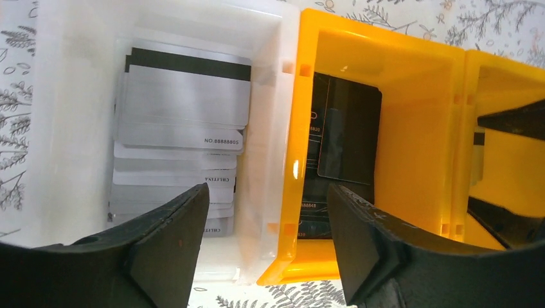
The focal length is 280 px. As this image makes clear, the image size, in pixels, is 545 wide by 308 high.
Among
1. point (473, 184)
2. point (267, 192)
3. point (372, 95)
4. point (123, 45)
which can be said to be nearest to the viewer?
point (267, 192)

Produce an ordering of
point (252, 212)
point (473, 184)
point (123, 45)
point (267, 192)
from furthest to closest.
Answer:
point (473, 184)
point (123, 45)
point (252, 212)
point (267, 192)

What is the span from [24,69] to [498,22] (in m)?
0.431

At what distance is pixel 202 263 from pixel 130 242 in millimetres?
129

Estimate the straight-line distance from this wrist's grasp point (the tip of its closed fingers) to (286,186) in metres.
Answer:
0.010

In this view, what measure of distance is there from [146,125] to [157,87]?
2.9cm

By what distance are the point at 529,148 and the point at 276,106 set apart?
0.238 meters

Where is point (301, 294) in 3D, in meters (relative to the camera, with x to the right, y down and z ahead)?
(0.025, 0.123, 0.245)

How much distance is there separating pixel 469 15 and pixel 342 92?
6.92 inches

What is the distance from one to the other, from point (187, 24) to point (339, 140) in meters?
0.144

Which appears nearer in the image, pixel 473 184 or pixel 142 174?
pixel 142 174

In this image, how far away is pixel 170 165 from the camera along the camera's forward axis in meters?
0.205

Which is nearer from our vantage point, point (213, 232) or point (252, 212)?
point (252, 212)

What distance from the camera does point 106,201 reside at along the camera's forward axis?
19.9cm

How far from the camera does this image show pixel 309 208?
22.9cm

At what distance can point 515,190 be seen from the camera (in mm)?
246

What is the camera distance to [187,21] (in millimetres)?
175

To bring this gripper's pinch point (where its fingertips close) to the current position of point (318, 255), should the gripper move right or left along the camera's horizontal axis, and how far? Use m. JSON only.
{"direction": "right", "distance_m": 0.036}

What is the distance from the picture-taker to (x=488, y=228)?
0.590 feet

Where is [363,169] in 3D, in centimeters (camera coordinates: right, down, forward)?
(7.8, 1.1, 24.1)

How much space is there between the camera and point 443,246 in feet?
0.228

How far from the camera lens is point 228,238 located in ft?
0.718

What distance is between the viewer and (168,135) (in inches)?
8.05

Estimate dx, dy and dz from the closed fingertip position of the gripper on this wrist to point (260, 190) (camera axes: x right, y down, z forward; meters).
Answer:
(-0.006, 0.001, 0.012)

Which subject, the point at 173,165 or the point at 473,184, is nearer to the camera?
the point at 173,165

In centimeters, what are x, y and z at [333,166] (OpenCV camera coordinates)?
(5.0, 0.8, 23.3)

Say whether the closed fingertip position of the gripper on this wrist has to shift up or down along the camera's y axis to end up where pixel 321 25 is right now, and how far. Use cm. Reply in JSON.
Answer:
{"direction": "up", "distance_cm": 9.2}
